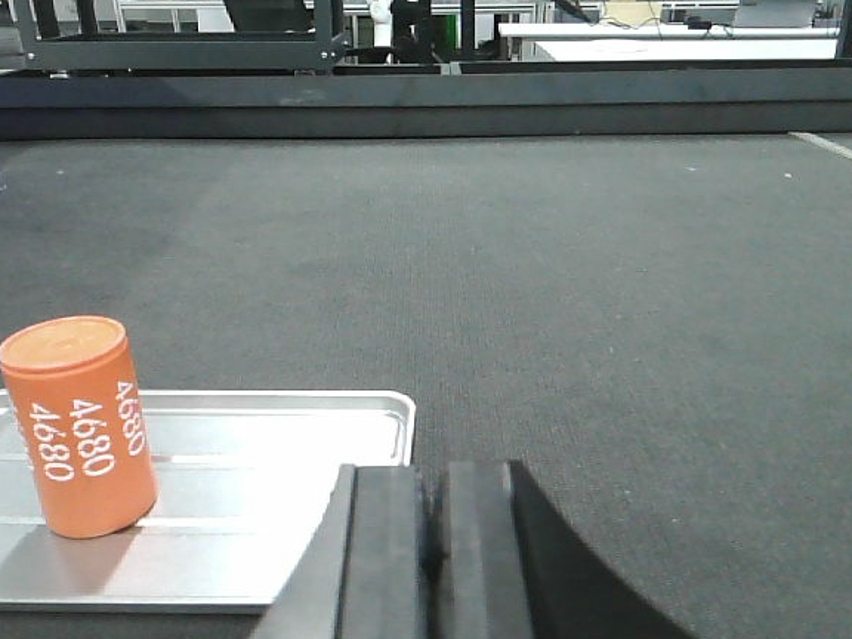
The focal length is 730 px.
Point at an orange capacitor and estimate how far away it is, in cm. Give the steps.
Location: (70, 377)
Opposite edges: (55, 319), (108, 533)
Apparent size = √((108 - 55)² + (533 - 319)²) = 220 px
Actual size ≈ 9.2 cm
Distance from the camera = focal length × actual size / apparent size = 730 × 9.2 / 220 = 30.5 cm
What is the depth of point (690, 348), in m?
0.451
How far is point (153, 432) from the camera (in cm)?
37.6
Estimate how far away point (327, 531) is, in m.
0.096
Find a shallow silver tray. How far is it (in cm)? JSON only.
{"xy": [247, 462], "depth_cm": 35.3}
